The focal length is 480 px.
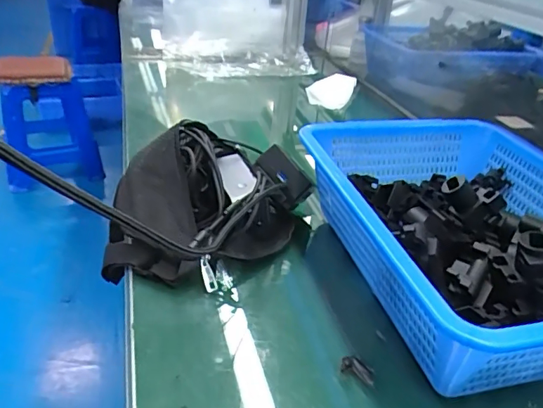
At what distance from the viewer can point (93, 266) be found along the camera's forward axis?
1799 mm

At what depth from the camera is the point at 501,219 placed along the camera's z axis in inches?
21.56

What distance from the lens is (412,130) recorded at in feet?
2.137

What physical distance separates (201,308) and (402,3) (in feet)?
3.439

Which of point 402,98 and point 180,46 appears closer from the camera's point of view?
point 402,98

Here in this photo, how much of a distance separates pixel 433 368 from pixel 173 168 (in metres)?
0.374

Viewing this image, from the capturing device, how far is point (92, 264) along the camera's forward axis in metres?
1.810

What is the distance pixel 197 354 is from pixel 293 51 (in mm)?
1005

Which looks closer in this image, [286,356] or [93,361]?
[286,356]

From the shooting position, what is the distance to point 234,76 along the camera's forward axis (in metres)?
1.240

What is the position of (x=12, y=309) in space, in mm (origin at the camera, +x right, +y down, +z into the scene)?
(-881, 358, 1631)

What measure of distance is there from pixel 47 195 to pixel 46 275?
24.71 inches

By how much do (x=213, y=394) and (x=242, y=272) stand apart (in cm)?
17.9

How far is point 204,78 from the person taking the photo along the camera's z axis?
4.176 ft

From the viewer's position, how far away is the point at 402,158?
0.670 metres

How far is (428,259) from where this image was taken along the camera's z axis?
1.524 feet

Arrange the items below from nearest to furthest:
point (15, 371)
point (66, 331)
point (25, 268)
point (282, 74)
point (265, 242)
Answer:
point (265, 242)
point (282, 74)
point (15, 371)
point (66, 331)
point (25, 268)

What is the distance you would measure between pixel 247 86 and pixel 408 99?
423 millimetres

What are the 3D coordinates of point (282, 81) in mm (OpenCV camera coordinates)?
(29, -313, 1221)

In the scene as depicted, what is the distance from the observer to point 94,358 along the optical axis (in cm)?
141.4

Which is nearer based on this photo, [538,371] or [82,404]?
[538,371]

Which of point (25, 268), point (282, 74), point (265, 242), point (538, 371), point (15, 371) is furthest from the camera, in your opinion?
point (25, 268)

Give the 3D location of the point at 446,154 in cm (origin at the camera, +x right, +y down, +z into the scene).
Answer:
(25.2, -7.1, 69.0)
